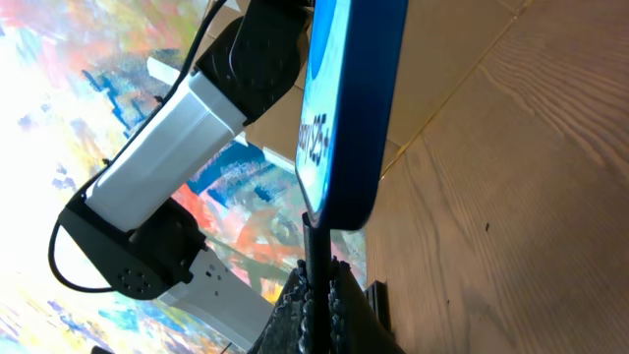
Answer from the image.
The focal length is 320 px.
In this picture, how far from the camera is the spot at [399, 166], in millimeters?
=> approximately 838 mm
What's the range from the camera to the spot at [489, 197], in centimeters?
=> approximately 47.8 cm
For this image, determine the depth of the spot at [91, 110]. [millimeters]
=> approximately 964 mm
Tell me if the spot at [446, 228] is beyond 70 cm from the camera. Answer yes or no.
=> no
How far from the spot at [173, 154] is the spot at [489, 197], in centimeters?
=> approximately 44.3 cm
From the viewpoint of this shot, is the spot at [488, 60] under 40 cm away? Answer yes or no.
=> no
